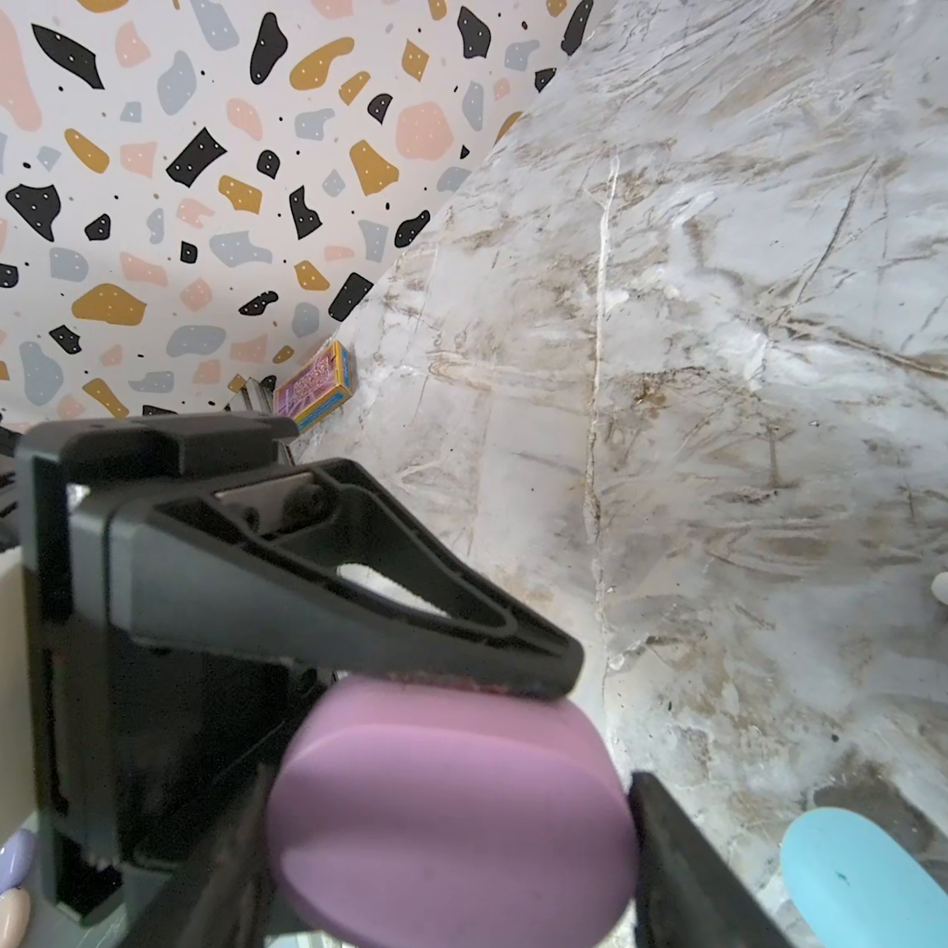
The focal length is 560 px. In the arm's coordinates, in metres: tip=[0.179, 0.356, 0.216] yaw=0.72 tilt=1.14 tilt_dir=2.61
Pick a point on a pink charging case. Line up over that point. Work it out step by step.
Pink charging case: at (450, 824)
Spot straight below the gripper: (443, 804)
Error right in the picture ≈ 0.007 m
Error up in the picture ≈ -0.003 m
Picture right, in the arm's axes = (cos(yaw), sin(yaw)) = (cos(0.72), sin(0.72)) = (0.752, 0.659)
Picture up, in the arm's axes = (-sin(yaw), cos(yaw)) = (-0.659, 0.752)
Move = error right × picture right + error up × picture up = 0.007 × (0.752, 0.659) + (-0.003) × (-0.659, 0.752) = (0.007, 0.002) m
Target = tip + move = (0.179, 0.356) + (0.007, 0.002) = (0.186, 0.358) m
Distance to move = √(0.007² + 0.002²) = 0.007 m
Lined up to begin with (within 0.02 m)? 0.007 < 0.02, so yes
